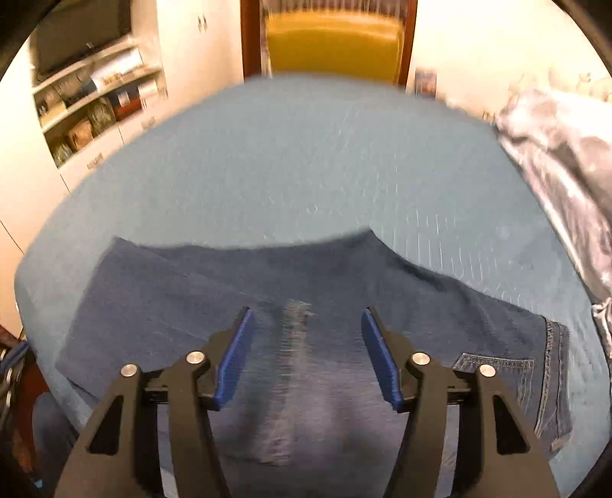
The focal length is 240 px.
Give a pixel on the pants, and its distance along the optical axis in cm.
(314, 307), 22.0 cm
